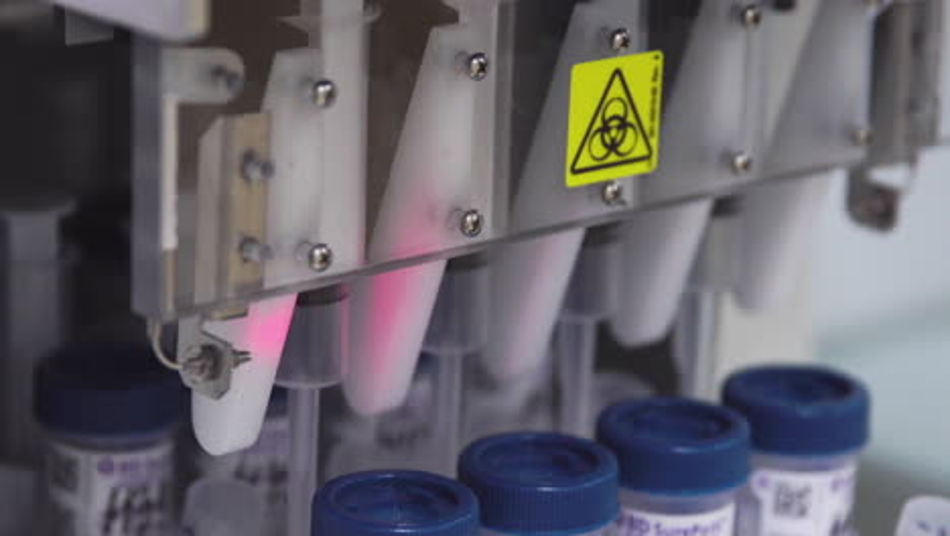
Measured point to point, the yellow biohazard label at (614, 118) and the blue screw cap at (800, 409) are ten centimetres apart.
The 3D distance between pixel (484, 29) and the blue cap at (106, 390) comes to fourteen centimetres.
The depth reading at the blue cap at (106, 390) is sixty centimetres.
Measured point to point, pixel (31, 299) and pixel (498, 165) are nineteen centimetres apart.
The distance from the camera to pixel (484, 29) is fifty-two centimetres.
